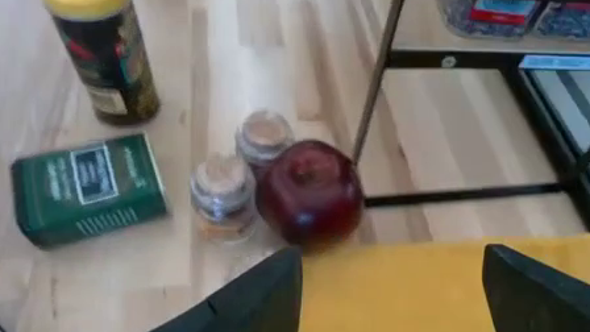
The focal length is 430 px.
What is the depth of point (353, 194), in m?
0.255
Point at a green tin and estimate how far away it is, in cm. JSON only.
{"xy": [90, 189], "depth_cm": 26.4}
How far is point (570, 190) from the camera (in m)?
0.373
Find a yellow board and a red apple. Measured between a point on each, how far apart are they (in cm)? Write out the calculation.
Yellow board: pixel (428, 324), depth ≈ 28.2 cm
Red apple: pixel (312, 193), depth ≈ 24.7 cm
Gap across the image ≈ 11.4 cm
Depth gap = 28.2 - 24.7 = 3.5 cm
Distance = sqrt(gap across the image^2 + depth gap^2) = sqrt(11.4^2 + 3.5^2) = 11.9 cm
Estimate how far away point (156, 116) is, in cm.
34.5
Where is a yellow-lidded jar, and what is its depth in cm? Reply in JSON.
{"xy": [98, 34], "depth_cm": 26.6}
